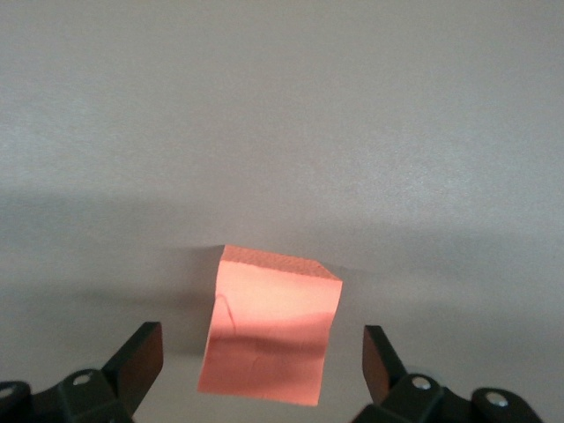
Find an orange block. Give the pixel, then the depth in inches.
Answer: (269, 340), 6.1 in
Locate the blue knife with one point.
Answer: no blue knife visible
